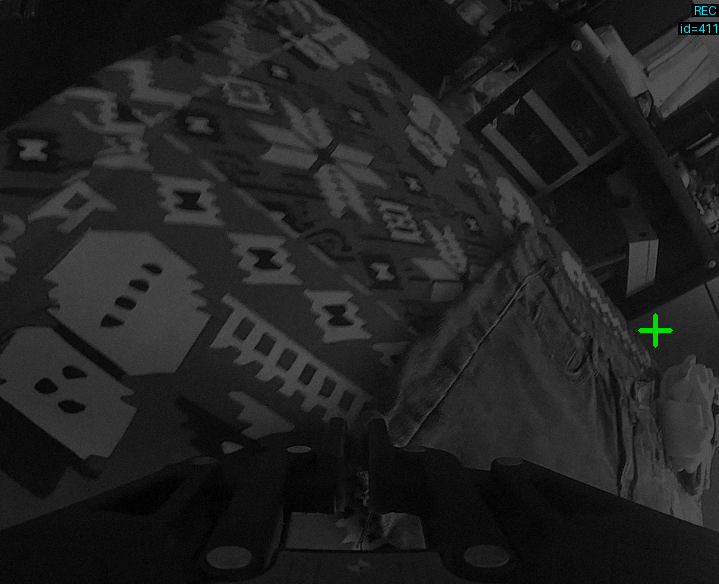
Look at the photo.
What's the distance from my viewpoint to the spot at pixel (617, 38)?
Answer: 36 inches
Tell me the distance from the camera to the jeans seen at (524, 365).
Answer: 11 inches
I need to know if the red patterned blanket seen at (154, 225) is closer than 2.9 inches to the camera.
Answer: no
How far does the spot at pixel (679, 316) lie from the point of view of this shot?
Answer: 54 inches
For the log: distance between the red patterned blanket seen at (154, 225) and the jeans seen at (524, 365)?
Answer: 10 inches
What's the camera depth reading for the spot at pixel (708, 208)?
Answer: 45 inches
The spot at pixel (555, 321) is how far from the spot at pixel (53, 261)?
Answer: 14 inches
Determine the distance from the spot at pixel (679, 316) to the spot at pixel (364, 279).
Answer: 66 inches
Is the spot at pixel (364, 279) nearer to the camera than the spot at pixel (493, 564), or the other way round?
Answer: the spot at pixel (493, 564)
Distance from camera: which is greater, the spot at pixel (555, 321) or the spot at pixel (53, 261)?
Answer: the spot at pixel (555, 321)
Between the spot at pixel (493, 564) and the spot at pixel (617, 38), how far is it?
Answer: 54 inches
